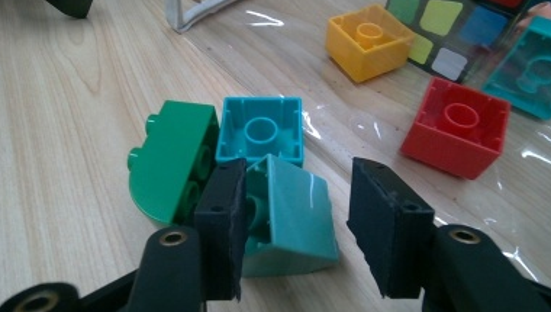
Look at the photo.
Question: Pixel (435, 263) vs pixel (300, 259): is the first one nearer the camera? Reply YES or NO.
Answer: YES

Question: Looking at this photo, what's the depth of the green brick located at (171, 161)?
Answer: about 10.4 centimeters

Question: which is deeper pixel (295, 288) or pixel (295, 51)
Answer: pixel (295, 51)

